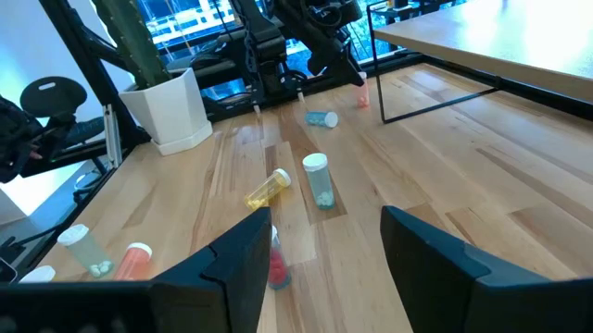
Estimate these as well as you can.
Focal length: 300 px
Input: If a pointer landed on the pink bottle at (132, 271) when it was meant for the white cap at (316, 161), which direction would correct it, right or left?
Output: right
Input: The white cap at (316, 161) is not as close as the pink bottle at (132, 271) to which side edge of the photo, right or left?
Output: left
